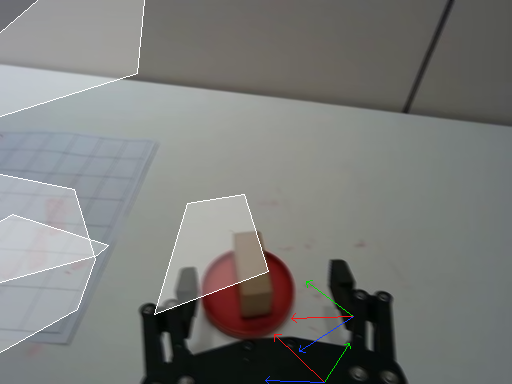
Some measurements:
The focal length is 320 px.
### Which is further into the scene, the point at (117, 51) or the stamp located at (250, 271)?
The point at (117, 51)

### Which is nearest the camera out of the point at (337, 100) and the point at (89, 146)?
The point at (89, 146)

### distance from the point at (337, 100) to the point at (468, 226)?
Approx. 214 mm

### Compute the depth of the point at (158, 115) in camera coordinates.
Approx. 368 mm

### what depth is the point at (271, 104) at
Approx. 394 mm

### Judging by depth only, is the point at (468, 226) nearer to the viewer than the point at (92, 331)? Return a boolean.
False

